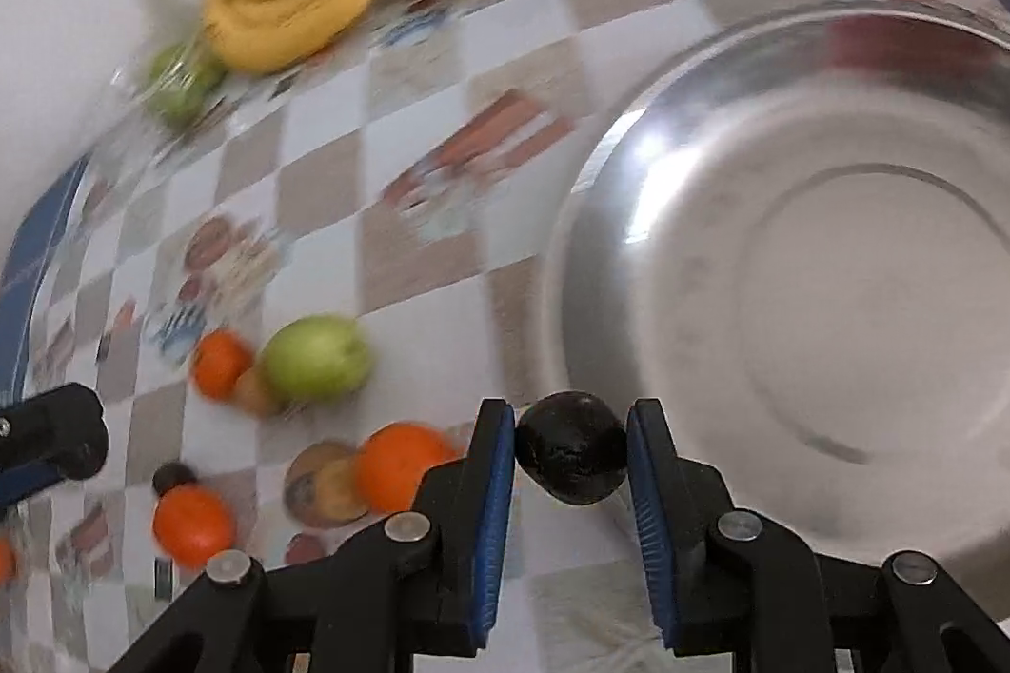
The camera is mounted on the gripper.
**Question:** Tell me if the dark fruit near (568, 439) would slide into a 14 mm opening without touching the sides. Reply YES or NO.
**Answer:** NO

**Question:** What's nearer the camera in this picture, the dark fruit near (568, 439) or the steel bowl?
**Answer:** The dark fruit, it seems.

